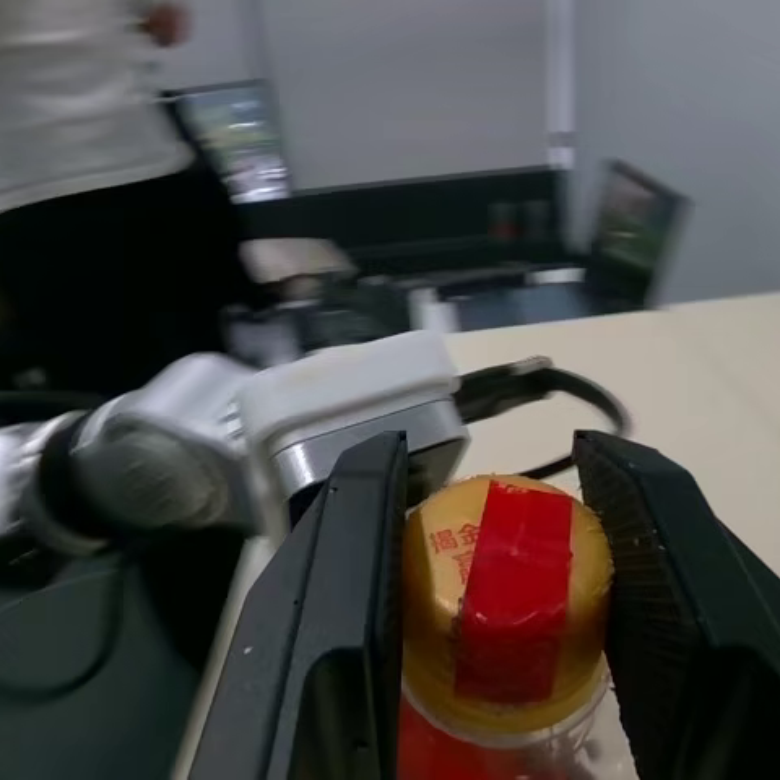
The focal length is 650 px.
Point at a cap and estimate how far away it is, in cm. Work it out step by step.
Location: (444, 527)
Edges: (507, 476), (507, 733)
Size in pixels = 733 - 476 = 257 px
Physical size ≈ 3.2 cm
Depth = focal length · physical size / size in pixels = 650 · 3.2 / 257 = 8.1 cm
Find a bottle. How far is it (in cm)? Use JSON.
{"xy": [506, 556], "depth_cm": 7.8}
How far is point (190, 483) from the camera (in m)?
0.25
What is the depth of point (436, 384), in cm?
14.0
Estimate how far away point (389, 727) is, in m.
0.06
